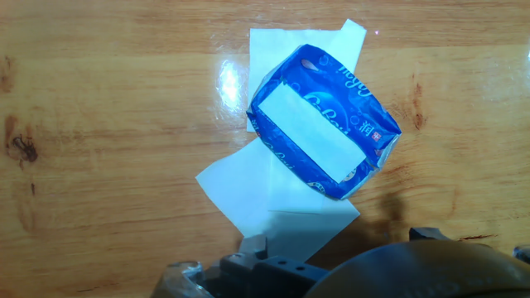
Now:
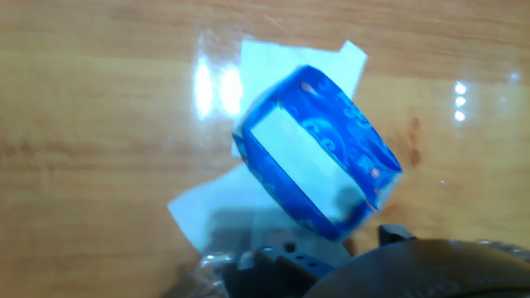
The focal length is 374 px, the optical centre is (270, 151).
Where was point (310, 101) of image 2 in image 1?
[311, 76]
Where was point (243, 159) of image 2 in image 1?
[256, 133]
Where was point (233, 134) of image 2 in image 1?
[247, 112]
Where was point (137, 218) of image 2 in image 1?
[171, 190]
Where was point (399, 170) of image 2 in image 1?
[399, 132]
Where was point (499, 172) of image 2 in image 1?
[506, 130]
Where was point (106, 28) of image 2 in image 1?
[135, 30]
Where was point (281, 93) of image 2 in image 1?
[284, 71]
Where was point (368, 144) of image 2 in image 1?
[368, 111]
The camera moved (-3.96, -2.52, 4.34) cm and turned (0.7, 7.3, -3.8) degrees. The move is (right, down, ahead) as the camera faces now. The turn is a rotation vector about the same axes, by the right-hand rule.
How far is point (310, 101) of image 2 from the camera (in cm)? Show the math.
In image 1: (311, 76)
Lens distortion: small
Without the rotation = (311, 76) rotated by (-0.7, -7.3, 3.8) degrees = (268, 83)
Shift in x = 268 - 310 = -42 px
Pixels from centre = 268 - 270 = -2 px
Depth = (focal length * move right - pixels from centre * move ahead) / shift = (374 * (-3.96) - (-2) * 4.34) / (-42) = (-1481.04 - (-8.68)) / (-42) = -1472.36 / (-42) = 35.1 cm
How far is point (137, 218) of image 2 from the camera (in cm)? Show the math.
In image 1: (171, 190)
Lens distortion: small
Without the rotation = (171, 190) rotated by (-0.7, -7.3, 3.8) degrees = (115, 188)
Shift in y = 188 - 218 = -30 px
Pixels from centre = 188 - 151 = 37 px
Depth = (focal length * move down - pixels from centre * move ahead) / shift = (374 * (-2.52) - 37 * 4.34) / (-30) = (-942.48 - 160.58) / (-30) = -1103.06 / (-30) = 36.8 cm
